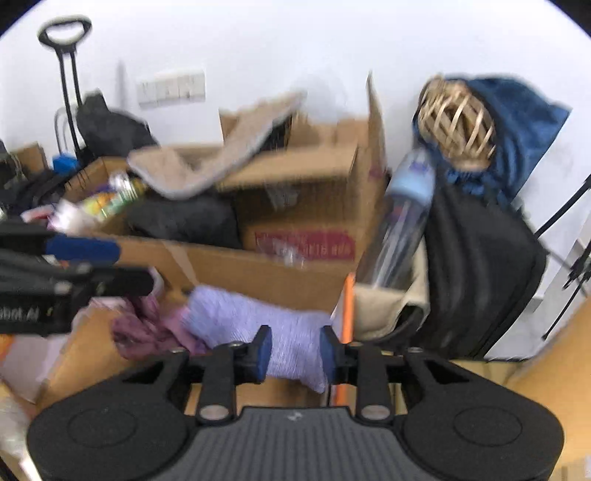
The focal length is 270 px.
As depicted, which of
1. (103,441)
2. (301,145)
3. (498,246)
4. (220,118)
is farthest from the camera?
(301,145)

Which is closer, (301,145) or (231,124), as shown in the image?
(231,124)

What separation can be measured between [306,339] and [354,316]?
84 mm

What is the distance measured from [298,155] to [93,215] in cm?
29.7

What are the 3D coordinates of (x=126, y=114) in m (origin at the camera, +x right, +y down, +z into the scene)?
(-0.451, -0.404, 0.543)

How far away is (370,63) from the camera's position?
51.4 centimetres

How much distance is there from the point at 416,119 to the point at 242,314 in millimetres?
590

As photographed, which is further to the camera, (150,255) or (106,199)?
(106,199)

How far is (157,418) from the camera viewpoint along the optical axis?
0.161 feet

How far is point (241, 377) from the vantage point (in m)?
0.094

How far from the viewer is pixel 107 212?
35.6cm

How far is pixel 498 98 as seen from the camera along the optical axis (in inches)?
14.41

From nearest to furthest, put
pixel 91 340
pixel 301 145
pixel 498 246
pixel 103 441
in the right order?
pixel 103 441
pixel 91 340
pixel 498 246
pixel 301 145

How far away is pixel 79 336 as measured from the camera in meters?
0.249

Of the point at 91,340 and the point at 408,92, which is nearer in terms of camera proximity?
the point at 91,340

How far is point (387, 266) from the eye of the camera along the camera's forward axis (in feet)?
1.104

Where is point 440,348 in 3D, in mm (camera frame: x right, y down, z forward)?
(156, 88, 260)

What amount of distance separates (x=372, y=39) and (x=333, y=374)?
0.712 metres

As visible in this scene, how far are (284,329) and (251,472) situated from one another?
0.202m

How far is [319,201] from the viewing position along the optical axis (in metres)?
0.375

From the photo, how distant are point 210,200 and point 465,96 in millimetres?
536

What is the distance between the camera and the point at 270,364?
0.714 ft

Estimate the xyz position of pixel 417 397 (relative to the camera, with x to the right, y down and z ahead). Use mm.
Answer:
(33, 35, 64)
